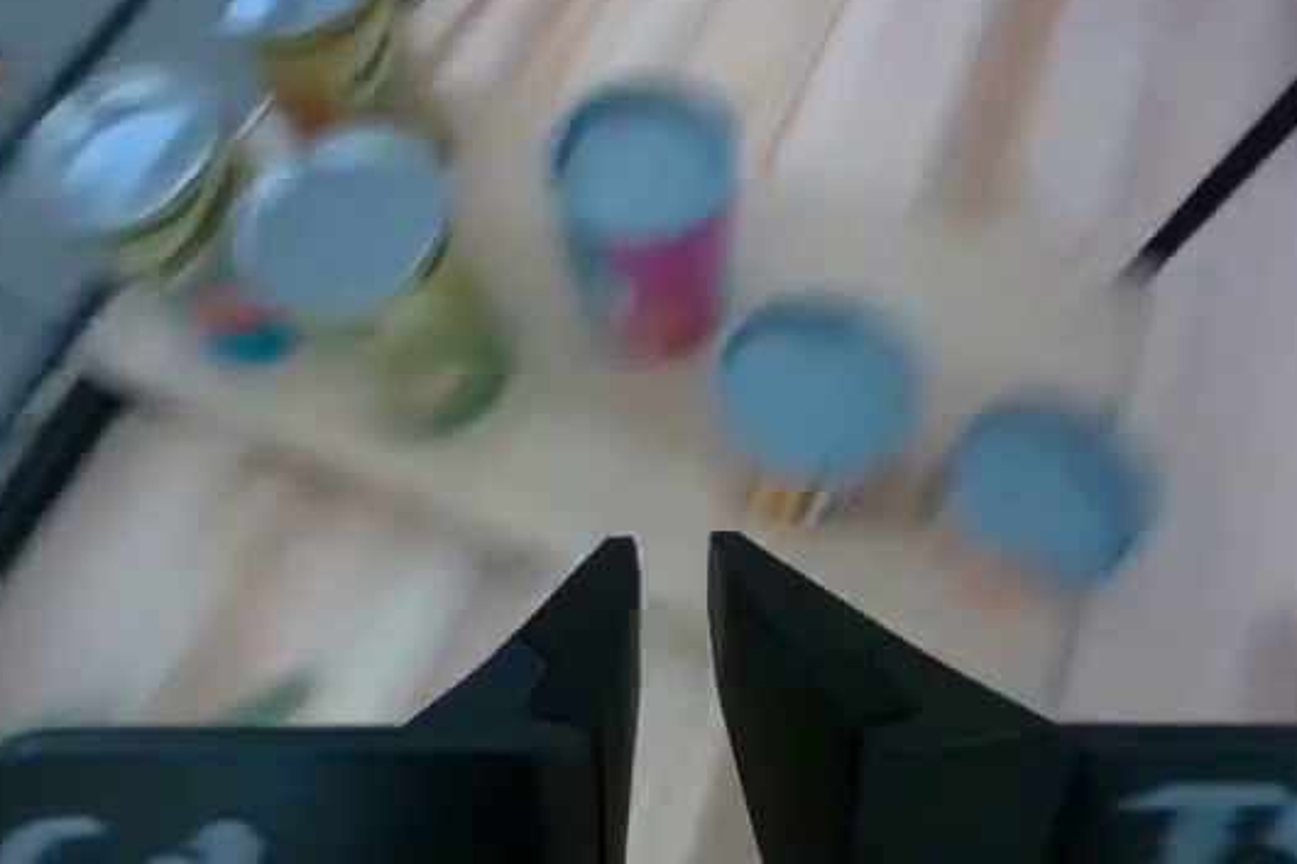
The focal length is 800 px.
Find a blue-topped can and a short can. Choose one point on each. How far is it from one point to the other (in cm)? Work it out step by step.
Blue-topped can: at (1048, 500), depth ~ 25.3 cm
Short can: at (816, 390), depth ~ 25.0 cm
Offset across the image ~ 8.4 cm
Depth offset = 25.3 - 25.0 = 0.3 cm
Straight-line distance = sqrt(offset across the image**2 + depth offset**2) = sqrt(8.4**2 + 0.3**2) = 8.4 cm
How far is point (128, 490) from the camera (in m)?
0.37
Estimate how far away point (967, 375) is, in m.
0.30
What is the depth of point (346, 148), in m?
0.25
